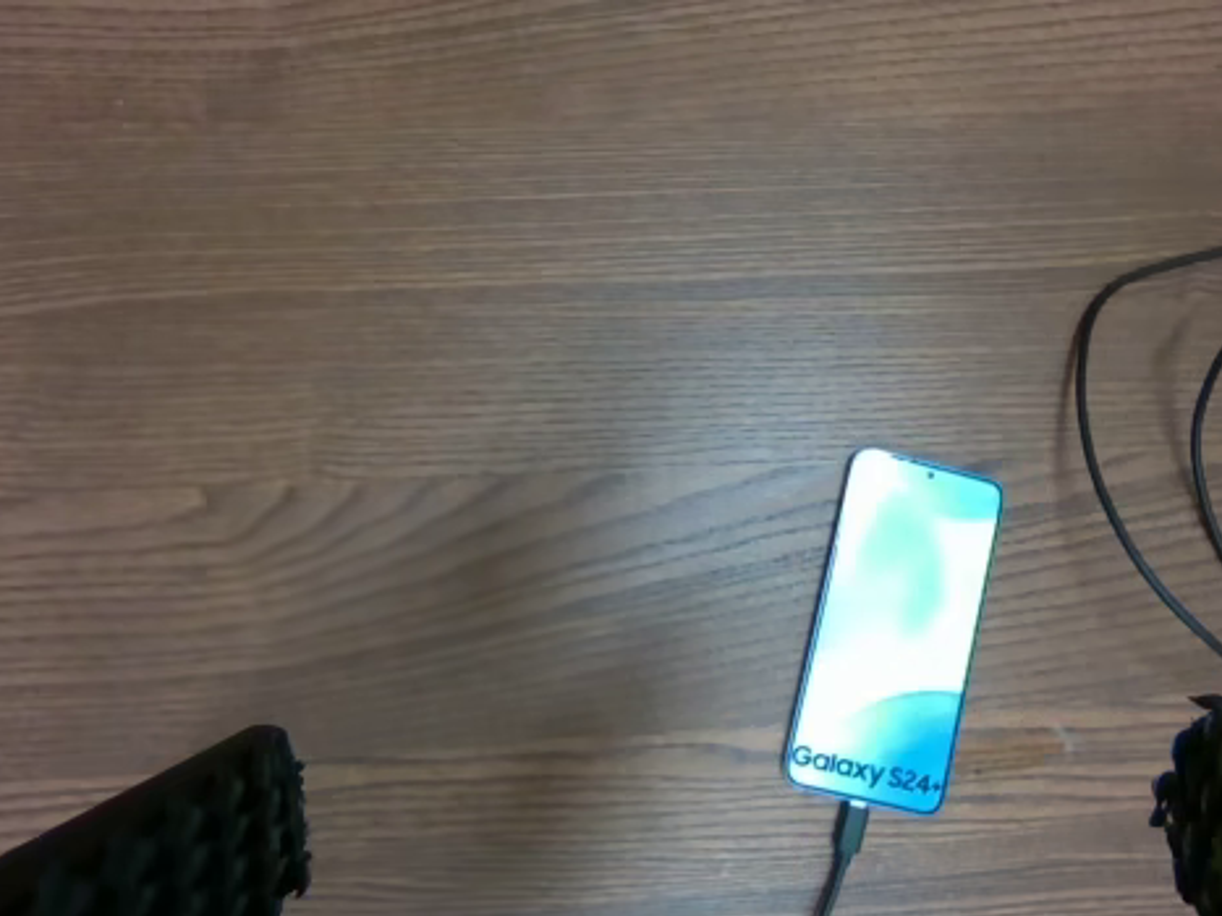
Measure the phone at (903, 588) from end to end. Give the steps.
Physical size ≈ 15.7 cm
Edge pixels: (860, 799), (930, 464)
Apparent size = √((930 − 860)² + (799 − 464)²) = 342 px
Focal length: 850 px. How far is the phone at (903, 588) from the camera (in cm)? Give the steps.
Distance = focal length × physical size ÷ apparent size = 850 × 15.7 ÷ 342 = 39.0 cm
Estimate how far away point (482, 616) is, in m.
0.384
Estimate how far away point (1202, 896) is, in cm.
9.2
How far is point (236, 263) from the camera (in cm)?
39.0
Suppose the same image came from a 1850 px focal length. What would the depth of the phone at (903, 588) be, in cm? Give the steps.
Distance = focal length × physical size ÷ apparent size = 1850 × 15.7 ÷ 342 = 84.9 cm
